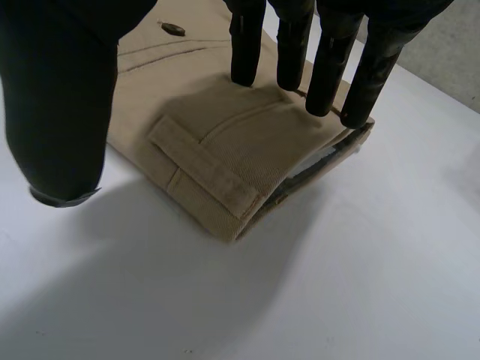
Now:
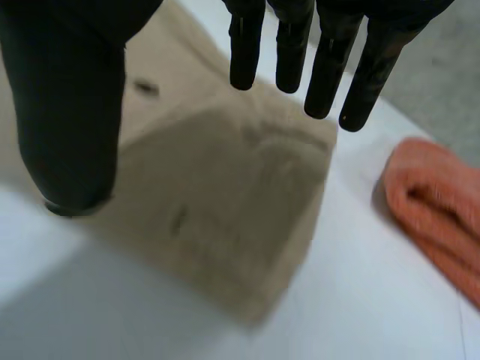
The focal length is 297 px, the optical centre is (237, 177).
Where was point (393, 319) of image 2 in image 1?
out of view
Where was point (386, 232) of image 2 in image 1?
out of view
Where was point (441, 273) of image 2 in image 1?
out of view
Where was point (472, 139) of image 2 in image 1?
out of view
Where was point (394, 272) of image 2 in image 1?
out of view
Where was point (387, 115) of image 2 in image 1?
[472, 120]
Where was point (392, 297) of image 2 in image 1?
out of view
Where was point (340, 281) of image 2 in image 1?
out of view
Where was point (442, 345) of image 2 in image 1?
out of view
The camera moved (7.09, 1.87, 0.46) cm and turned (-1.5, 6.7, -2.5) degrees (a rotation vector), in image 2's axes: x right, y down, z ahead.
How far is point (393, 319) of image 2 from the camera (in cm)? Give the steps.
In image 1: out of view, so can't triangulate
Estimated depth ≈ 19.4 cm
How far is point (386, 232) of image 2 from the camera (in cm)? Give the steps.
In image 1: out of view, so can't triangulate
Estimated depth ≈ 25.9 cm
